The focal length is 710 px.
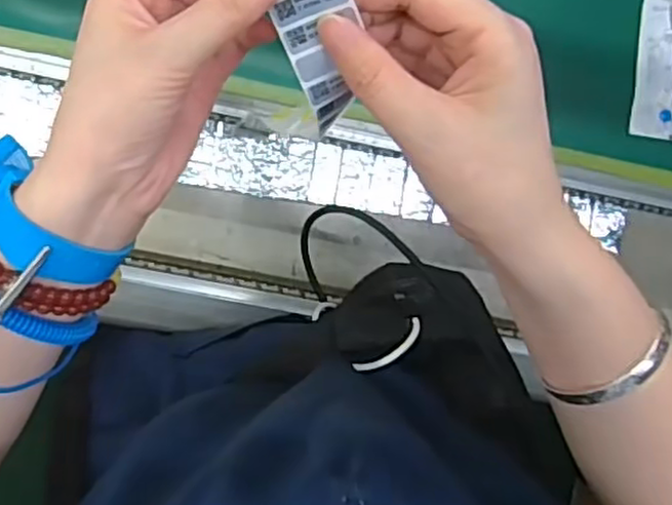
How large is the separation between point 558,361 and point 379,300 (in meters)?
0.204

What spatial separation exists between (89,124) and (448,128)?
124mm

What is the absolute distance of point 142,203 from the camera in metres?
0.258

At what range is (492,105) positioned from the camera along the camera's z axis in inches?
9.80

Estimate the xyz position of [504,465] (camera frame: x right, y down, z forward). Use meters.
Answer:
(0.078, 0.100, 0.384)

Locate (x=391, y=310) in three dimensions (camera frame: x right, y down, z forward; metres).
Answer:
(0.034, 0.036, 0.507)

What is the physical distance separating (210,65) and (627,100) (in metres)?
0.468

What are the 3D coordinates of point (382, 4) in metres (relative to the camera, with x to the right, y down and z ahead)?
(0.016, -0.091, 0.252)

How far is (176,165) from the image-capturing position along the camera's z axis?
0.869ft

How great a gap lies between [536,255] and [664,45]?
1.508ft

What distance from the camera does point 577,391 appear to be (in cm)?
32.2

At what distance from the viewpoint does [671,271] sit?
2.643 feet

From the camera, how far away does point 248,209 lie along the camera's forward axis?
0.684m

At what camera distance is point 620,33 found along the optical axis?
631 millimetres

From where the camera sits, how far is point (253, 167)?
67.2 cm

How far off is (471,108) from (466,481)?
0.169 meters

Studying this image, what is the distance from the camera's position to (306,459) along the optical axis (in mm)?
297

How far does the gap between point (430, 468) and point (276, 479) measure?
76mm
